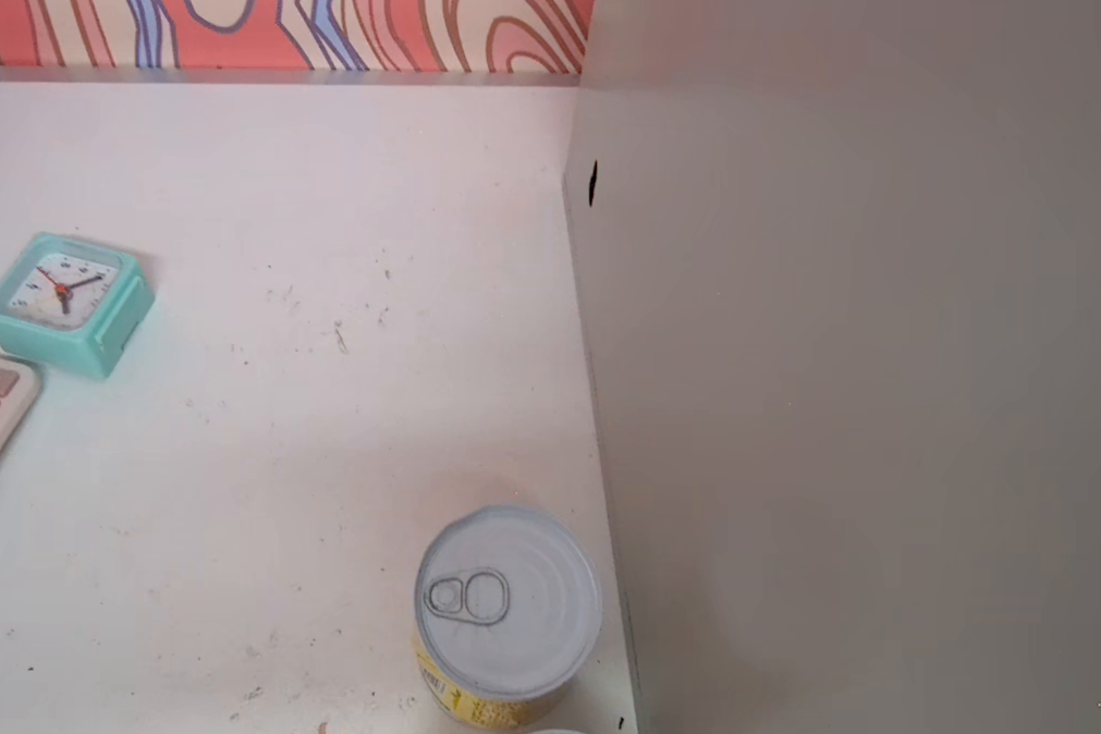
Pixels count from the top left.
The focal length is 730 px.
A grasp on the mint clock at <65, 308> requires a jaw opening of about 70mm.
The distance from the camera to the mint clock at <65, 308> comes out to 381mm.
